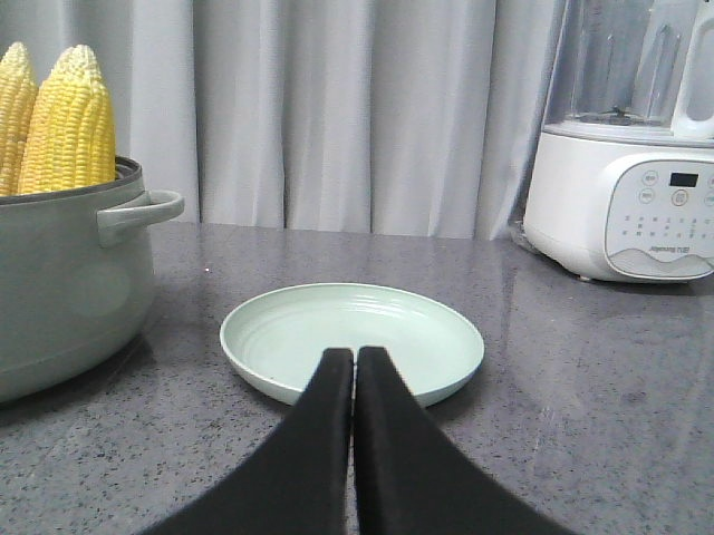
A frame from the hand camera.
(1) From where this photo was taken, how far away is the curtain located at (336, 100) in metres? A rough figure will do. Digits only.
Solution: 0.77
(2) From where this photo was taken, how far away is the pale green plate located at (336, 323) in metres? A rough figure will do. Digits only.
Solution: 0.48
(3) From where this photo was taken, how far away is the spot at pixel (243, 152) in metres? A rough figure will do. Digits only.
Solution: 0.79
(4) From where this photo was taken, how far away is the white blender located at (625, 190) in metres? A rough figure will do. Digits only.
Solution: 0.59
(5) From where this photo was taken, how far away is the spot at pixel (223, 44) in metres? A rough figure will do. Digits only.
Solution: 0.76
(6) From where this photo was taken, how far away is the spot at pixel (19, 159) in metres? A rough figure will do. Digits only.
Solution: 0.44
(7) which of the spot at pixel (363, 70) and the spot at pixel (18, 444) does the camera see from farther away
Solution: spot at pixel (363, 70)
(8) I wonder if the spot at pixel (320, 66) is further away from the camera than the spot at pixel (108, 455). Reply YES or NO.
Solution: YES.
